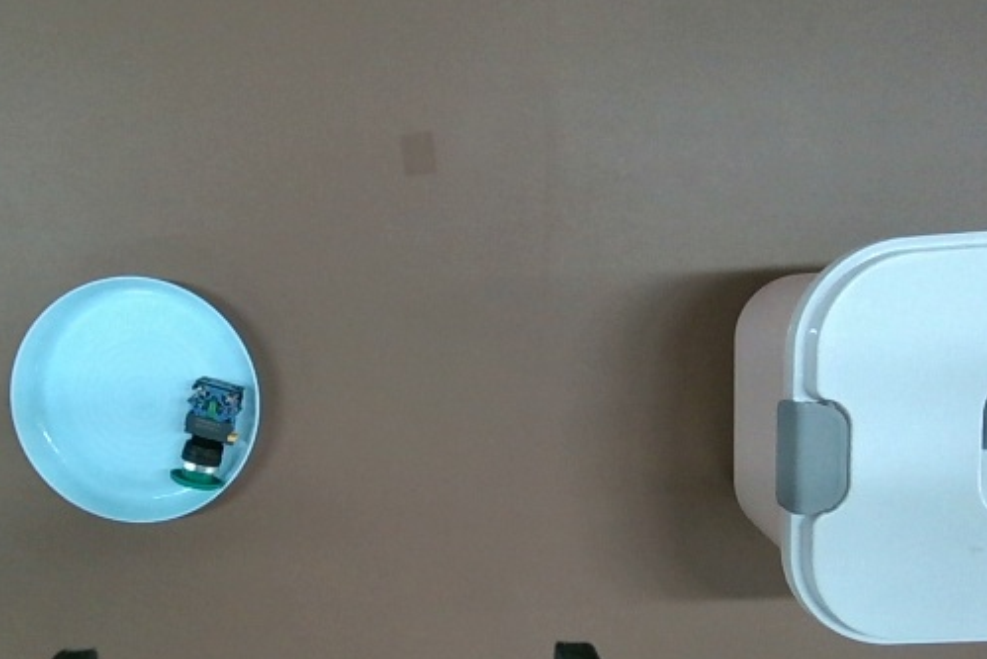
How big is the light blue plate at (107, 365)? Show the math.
Actual size ≈ 18.4 cm
Edges: (10, 399), (258, 399)
Apparent size = 258 − 10 = 248 px
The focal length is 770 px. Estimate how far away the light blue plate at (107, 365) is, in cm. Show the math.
Distance = focal length × actual size / apparent size = 770 × 18.4 / 248 = 57.1 cm
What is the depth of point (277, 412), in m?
0.581
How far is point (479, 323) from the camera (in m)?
0.570
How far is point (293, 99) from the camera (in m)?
0.549
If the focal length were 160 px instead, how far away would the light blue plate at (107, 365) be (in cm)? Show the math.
Distance = focal length × actual size / apparent size = 160 × 18.4 / 248 = 11.9 cm
